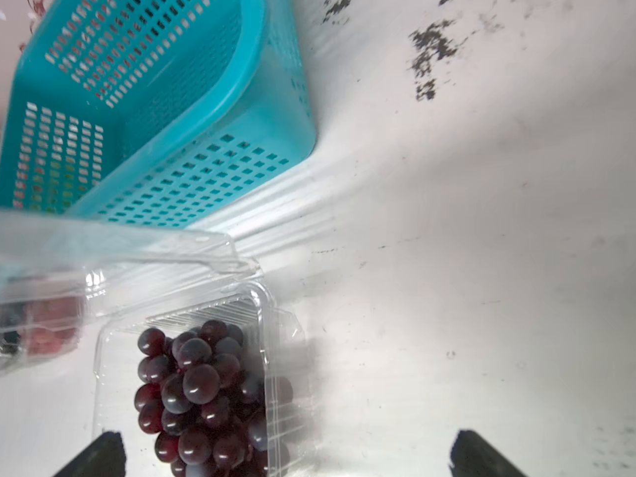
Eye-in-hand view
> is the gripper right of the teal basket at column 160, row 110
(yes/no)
yes
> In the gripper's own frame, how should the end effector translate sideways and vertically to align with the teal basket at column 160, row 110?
14.7 centimetres to the left; 6.0 centimetres up
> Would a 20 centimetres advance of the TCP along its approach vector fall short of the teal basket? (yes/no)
yes
